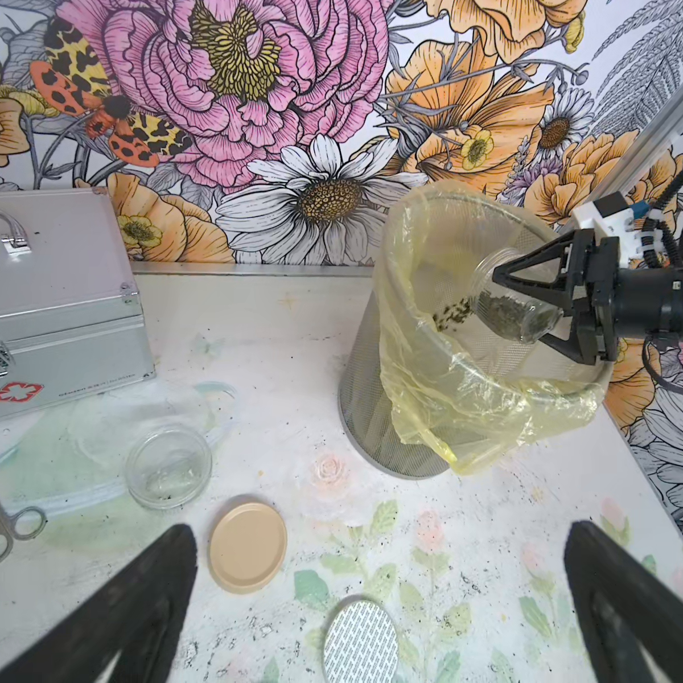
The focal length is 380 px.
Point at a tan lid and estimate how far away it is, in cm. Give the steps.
Location: (248, 542)
Edge pixels: (211, 538), (283, 556)
Size in pixels = √((283 − 211)² + (556 − 538)²) = 74 px
Physical size ≈ 7.9 cm
Depth = focal length × physical size / size in pixels = 380 × 7.9 / 74 = 40.6 cm
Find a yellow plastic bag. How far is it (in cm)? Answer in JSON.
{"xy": [484, 394], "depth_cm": 31.3}
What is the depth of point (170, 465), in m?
0.44
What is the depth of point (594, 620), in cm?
8.5
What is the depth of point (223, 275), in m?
0.62
